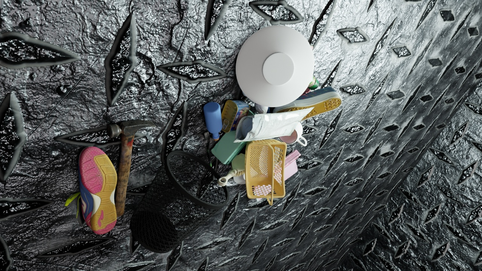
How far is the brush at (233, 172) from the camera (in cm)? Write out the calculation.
Opposite edges: (244, 154), (221, 186)
Real span across the line of sight ≈ 12.9 cm
Apparent span = √((244 - 221)² + (186 - 154)²) = 39 px
Focal length ≈ 350 px
Depth = focal length × real span / apparent span = 350 × 12.9 / 39 = 115.8 cm
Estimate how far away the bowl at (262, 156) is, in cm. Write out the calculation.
Opposite edges: (263, 140), (263, 176)
Real span across the line of sight ≈ 13.1 cm
Apparent span = 176 - 140 = 36 px
Depth = focal length × real span / apparent span = 350 × 13.1 / 36 = 127.4 cm
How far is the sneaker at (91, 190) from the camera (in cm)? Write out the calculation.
Opposite edges: (94, 146), (94, 232)
Real span across the line of sight ≈ 22.2 cm
Apparent span = 232 - 146 = 86 px
Depth = focal length × real span / apparent span = 350 × 22.2 / 86 = 90.3 cm
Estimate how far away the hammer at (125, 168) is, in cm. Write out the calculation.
Opposite edges: (150, 121), (116, 216)
Real span across the line of sight ≈ 27.5 cm
Apparent span = √((150 - 116)² + (216 - 121)²) = 101 px
Depth = focal length × real span / apparent span = 350 × 27.5 / 101 = 95.3 cm
